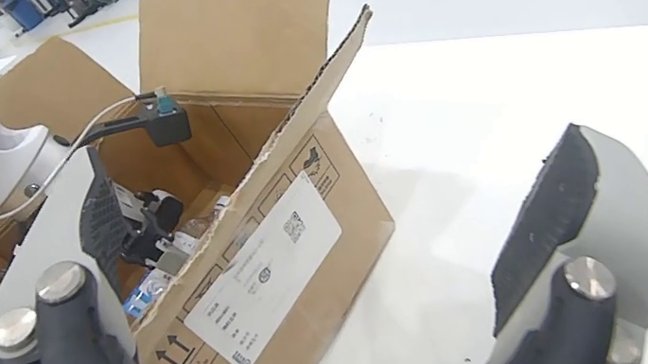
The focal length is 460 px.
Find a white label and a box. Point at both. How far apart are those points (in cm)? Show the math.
White label: at (238, 314), depth: about 30.3 cm
Box: at (234, 43), depth: about 43.0 cm
Gap across the image: about 20.7 cm
Depth gap = 43.0 - 30.3 = 12.7 cm
Distance = sqrt(gap across the image^2 + depth gap^2) = sqrt(20.7^2 + 12.7^2) = 24.3 cm
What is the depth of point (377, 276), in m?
0.404
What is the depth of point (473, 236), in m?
0.389
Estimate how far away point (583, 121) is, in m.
0.418
